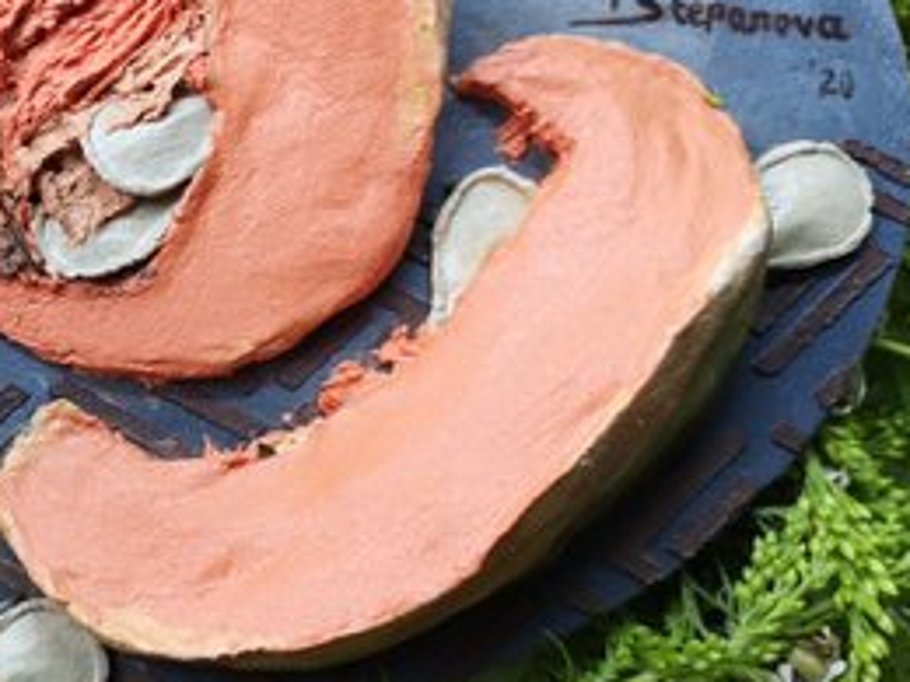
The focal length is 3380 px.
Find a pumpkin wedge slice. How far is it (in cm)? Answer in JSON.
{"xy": [442, 414], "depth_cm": 41.3}
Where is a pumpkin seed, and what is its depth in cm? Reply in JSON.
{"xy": [15, 680], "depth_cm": 42.6}
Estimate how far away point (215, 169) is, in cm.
42.2
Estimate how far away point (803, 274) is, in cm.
42.3
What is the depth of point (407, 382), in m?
0.420
